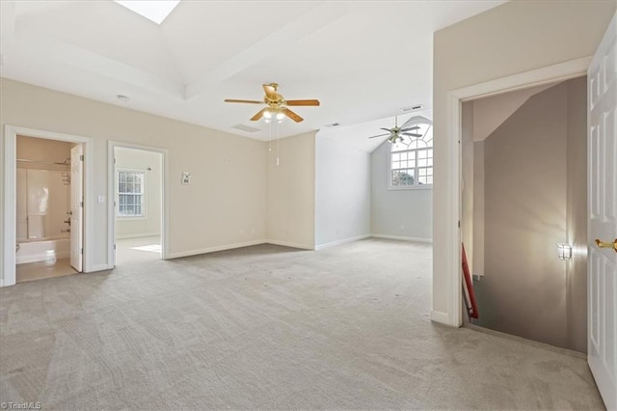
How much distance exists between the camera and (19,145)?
5.03m

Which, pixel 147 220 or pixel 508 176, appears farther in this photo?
pixel 147 220

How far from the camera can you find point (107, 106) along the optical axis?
450 cm

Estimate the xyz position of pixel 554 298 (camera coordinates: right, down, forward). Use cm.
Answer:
(306, 115, 336)

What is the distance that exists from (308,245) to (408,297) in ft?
11.4

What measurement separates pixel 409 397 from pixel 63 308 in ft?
11.4

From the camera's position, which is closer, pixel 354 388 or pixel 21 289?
pixel 354 388

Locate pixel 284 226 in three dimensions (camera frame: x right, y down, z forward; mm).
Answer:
(-611, 536, 7008)

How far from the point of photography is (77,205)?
445cm

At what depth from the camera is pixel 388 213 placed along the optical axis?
28.2 ft

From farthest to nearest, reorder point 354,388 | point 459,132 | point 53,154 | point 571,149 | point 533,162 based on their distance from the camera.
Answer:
1. point 53,154
2. point 533,162
3. point 571,149
4. point 459,132
5. point 354,388

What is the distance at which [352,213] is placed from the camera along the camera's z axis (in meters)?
7.96

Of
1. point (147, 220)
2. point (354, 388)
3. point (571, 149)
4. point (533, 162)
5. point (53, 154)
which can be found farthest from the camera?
point (147, 220)

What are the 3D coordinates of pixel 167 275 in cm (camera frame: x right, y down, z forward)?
(-221, 109, 424)

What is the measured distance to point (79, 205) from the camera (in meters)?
4.39

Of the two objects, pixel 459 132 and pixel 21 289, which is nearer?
pixel 459 132

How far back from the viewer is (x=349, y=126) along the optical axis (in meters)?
6.82

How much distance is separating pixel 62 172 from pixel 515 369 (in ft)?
25.4

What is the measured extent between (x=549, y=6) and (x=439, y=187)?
5.05ft

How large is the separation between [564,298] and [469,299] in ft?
3.57

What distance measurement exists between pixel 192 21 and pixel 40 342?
347 cm

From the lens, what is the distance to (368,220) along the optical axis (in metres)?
8.82

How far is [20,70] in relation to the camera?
3.40m
